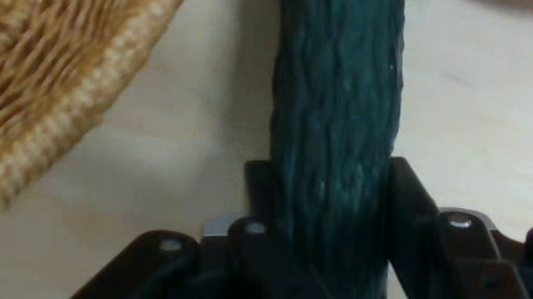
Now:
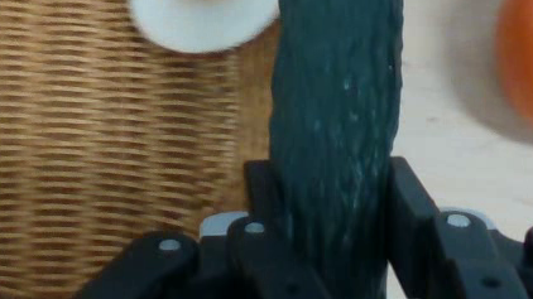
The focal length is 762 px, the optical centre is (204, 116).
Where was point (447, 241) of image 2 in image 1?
on the gripper
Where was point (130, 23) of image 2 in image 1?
out of view
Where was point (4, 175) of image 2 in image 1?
out of view
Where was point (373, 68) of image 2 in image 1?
moved
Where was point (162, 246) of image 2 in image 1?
on the gripper
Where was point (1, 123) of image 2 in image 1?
out of view
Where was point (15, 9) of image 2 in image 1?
out of view
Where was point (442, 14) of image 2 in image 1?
out of view
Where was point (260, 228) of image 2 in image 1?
on the gripper
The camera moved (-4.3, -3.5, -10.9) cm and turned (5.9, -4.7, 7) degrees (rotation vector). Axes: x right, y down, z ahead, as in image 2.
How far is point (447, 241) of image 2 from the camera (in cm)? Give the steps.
Match in image 1: it moves with the camera, so can't triangulate
Depth by eye ≈ 13.9 cm
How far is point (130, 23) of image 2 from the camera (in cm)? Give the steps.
Match in image 1: out of view, so can't triangulate
Depth by eye ≈ 36.1 cm
